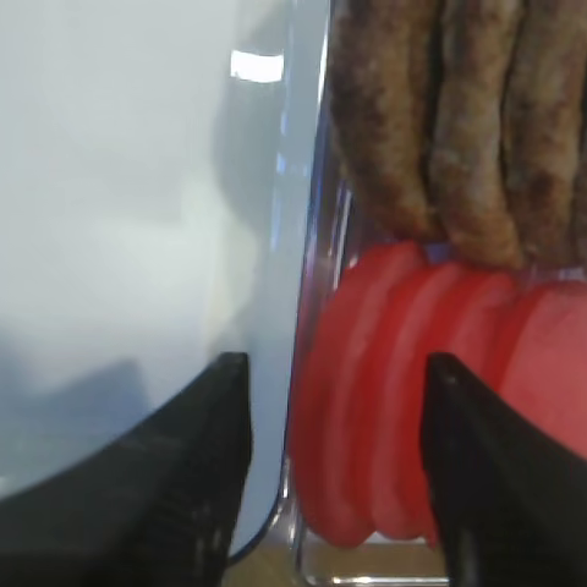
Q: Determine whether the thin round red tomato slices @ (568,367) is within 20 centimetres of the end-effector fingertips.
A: yes
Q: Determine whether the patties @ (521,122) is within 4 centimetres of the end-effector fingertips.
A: no
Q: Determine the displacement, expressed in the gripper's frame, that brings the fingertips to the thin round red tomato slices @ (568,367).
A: 7.3 centimetres to the right / 2.9 centimetres down / 6.1 centimetres forward
